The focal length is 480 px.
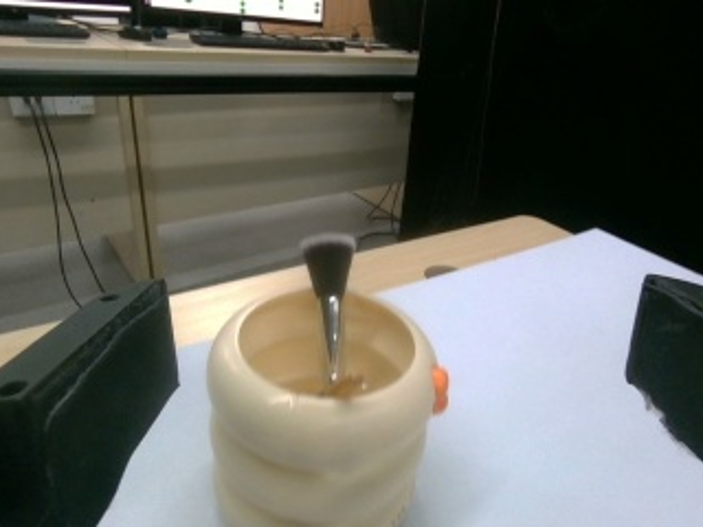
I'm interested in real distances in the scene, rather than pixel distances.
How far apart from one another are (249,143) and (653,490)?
4.705 feet

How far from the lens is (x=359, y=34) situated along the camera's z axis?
6.811ft

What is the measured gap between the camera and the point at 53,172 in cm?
118.0

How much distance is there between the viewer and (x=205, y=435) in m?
0.28

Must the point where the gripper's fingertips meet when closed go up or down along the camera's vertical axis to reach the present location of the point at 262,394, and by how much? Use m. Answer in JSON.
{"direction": "down", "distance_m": 0.042}

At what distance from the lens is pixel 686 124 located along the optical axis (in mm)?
959

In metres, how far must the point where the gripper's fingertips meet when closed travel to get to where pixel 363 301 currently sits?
0.13

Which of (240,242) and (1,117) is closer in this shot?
(1,117)

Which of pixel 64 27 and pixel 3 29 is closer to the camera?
pixel 3 29

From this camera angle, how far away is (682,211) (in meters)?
0.99

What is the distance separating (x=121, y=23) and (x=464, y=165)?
45.52 inches

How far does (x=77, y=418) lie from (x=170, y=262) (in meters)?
1.68

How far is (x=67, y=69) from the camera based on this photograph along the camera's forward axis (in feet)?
2.68

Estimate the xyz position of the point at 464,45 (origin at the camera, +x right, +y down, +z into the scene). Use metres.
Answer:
(0.315, -0.608, 1.319)

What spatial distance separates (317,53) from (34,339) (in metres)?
1.41

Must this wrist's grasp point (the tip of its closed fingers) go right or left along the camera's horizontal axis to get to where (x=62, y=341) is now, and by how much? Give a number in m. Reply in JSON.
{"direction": "left", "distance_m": 0.052}

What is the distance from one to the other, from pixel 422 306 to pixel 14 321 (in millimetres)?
1332

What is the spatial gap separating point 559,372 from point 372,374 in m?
0.18

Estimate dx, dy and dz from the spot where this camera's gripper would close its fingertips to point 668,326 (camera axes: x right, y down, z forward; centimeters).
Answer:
(4.4, 0.3, -3.3)

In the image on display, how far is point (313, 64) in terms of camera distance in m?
1.50

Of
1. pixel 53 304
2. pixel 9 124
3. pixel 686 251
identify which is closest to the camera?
pixel 686 251

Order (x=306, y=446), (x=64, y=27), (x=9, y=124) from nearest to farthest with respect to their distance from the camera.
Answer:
(x=306, y=446)
(x=9, y=124)
(x=64, y=27)

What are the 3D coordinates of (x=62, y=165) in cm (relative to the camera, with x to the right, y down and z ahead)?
(-72.6, -24.5, 119.3)

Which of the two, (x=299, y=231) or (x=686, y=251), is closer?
(x=686, y=251)

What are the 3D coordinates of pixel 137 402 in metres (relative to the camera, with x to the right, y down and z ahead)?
(-0.035, 0.023, 0.077)

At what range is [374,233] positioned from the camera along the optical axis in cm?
215.7

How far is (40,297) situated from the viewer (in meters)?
1.38
